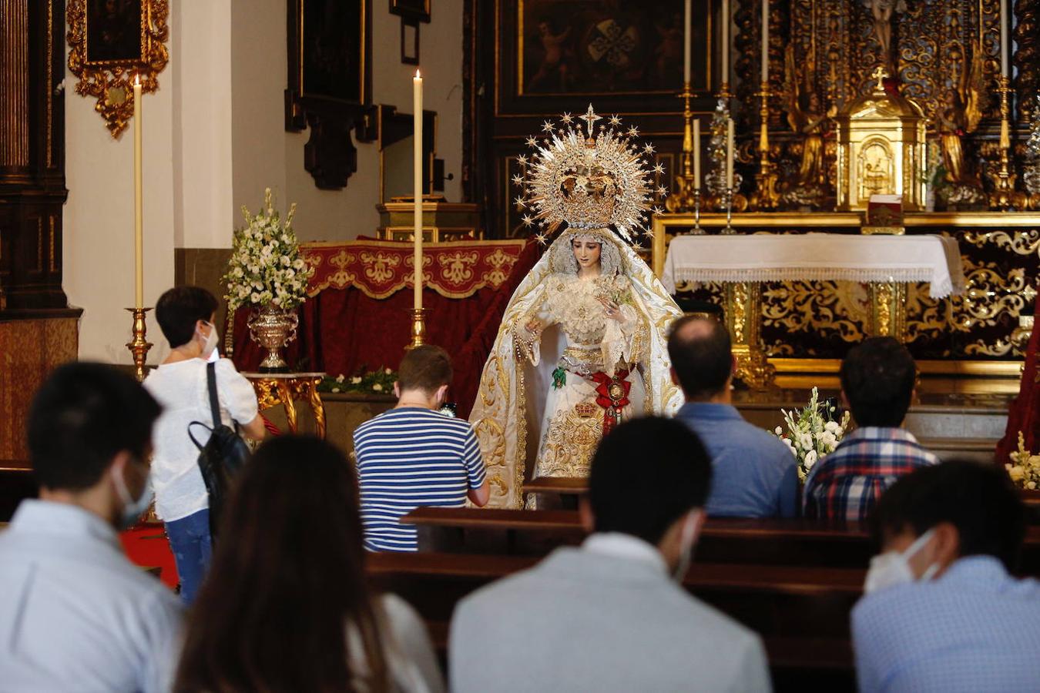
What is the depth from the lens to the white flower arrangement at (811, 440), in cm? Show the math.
Opposite edges: (849, 413), (798, 468)
Physical span parallel to the image plane: about 28.5 cm
Span in the image = sqrt((849 - 798)^2 + (468 - 413)^2) = 75 px
Focal length: about 1480 px
Depth = focal length * physical span / span in the image = 1480 * 28.5 / 75 = 562.4 cm
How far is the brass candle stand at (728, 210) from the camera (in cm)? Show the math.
Opposite edges: (728, 188), (728, 234)
Physical span parallel to the image plane: about 30.2 cm
Span in the image = 234 - 188 = 46 px
Depth = focal length * physical span / span in the image = 1480 * 30.2 / 46 = 971.7 cm
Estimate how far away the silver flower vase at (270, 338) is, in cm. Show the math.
Opposite edges: (272, 307), (272, 371)
Physical span parallel to the image plane: about 34.8 cm
Span in the image = 371 - 307 = 64 px
Depth = focal length * physical span / span in the image = 1480 * 34.8 / 64 = 804.7 cm
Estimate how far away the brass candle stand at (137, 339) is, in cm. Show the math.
Opposite edges: (139, 307), (139, 381)
Physical span parallel to the image plane: about 33.5 cm
Span in the image = 381 - 307 = 74 px
Depth = focal length * physical span / span in the image = 1480 * 33.5 / 74 = 670.0 cm
